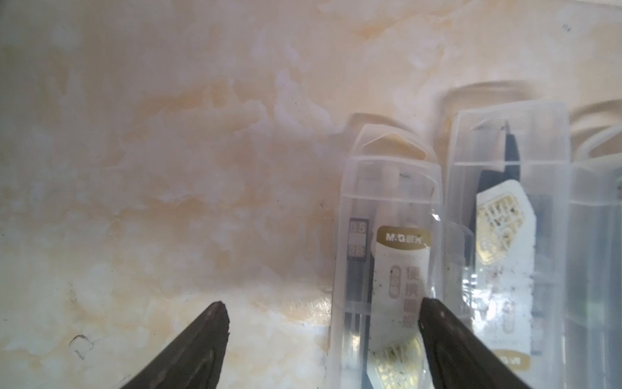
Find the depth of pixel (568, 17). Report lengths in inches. 3.7
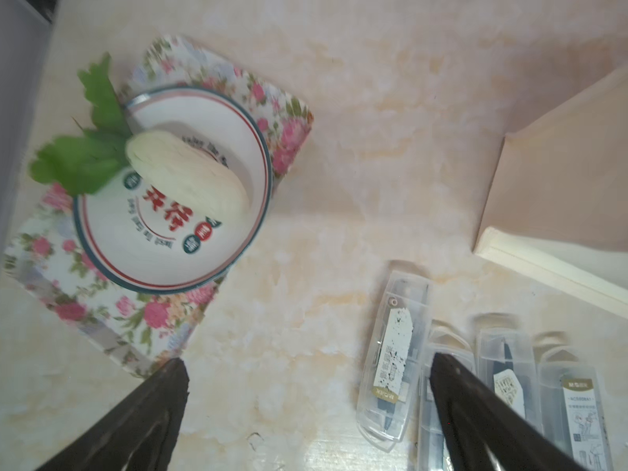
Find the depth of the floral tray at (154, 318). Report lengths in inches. 10.1
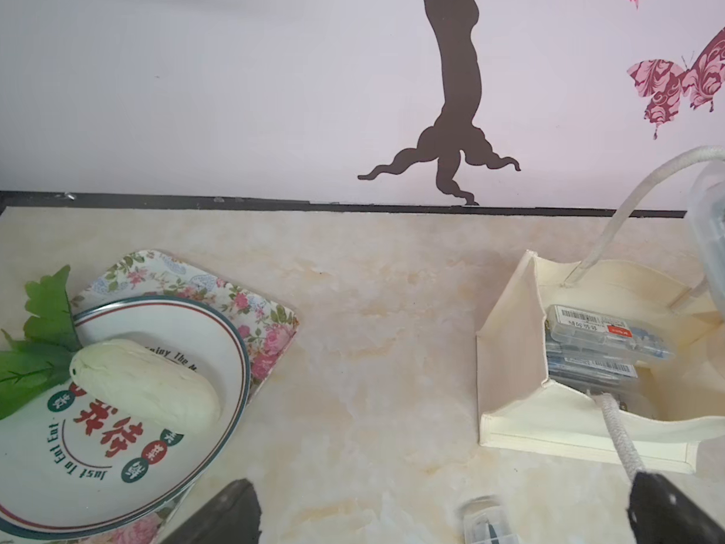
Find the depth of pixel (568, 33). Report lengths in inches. 18.1
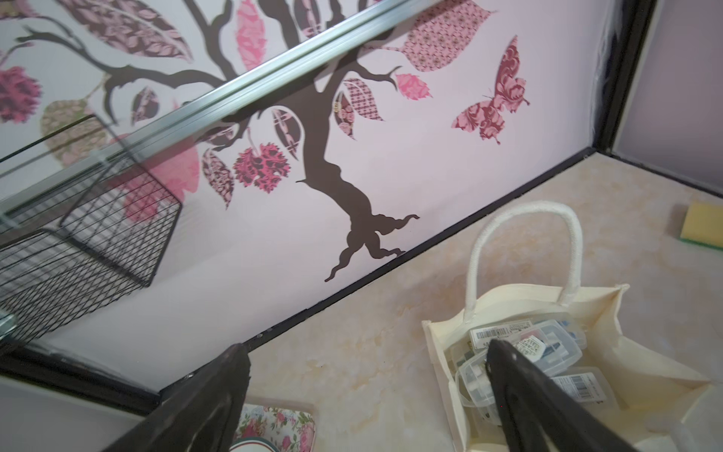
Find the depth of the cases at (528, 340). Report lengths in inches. 11.7
